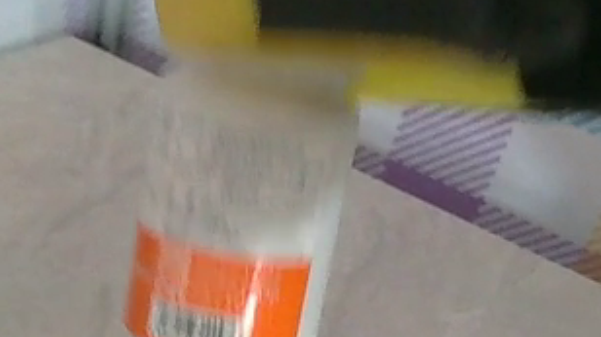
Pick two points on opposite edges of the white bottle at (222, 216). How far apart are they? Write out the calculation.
Physical span ≈ 4.1 cm
Opposite edges: (140, 208), (336, 227)
Span in the image = √((336 - 140)² + (227 - 208)²) = 197 px
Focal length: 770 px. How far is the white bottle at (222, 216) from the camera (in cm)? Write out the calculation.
Distance = focal length × physical span / span in the image = 770 × 4.1 / 197 = 16.0 cm
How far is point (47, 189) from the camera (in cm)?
48.2
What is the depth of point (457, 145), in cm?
62.5
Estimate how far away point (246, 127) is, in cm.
14.9
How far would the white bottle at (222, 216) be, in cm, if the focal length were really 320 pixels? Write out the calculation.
Distance = focal length × physical span / span in the image = 320 × 4.1 / 197 = 6.7 cm
